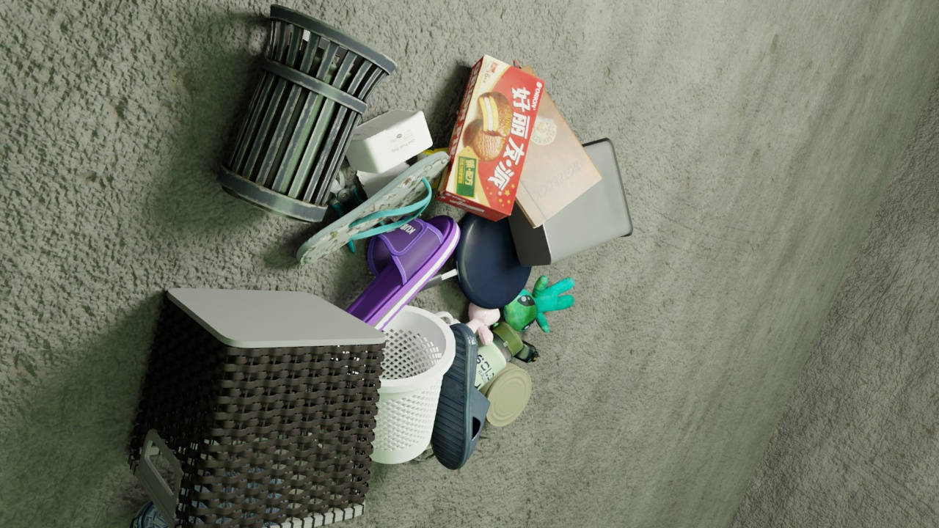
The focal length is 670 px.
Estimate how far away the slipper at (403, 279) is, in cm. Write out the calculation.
Opposite edges: (447, 215), (353, 315)
Physical span across the view ≈ 21.2 cm
Apparent span = √((447 - 353)² + (315 - 215)²) = 137 px
Depth = focal length · physical span / apparent span = 670 · 21.2 / 137 = 103.7 cm
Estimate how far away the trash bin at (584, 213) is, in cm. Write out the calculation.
Opposite edges: (509, 226), (622, 183)
Physical span across the view ≈ 22.3 cm
Apparent span = √((622 - 509)² + (226 - 183)²) = 121 px
Depth = focal length · physical span / apparent span = 670 · 22.3 / 121 = 123.5 cm
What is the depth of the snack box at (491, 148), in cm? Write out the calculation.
Opposite edges: (513, 65), (473, 214)
Physical span across the view ≈ 24.3 cm
Apparent span = √((513 - 473)² + (214 - 65)²) = 154 px
Depth = focal length · physical span / apparent span = 670 · 24.3 / 154 = 105.7 cm
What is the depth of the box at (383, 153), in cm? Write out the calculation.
Opposite edges: (351, 168), (423, 113)
Physical span across the view ≈ 13.4 cm
Apparent span = √((423 - 351)² + (168 - 113)²) = 91 px
Depth = focal length · physical span / apparent span = 670 · 13.4 / 91 = 98.7 cm
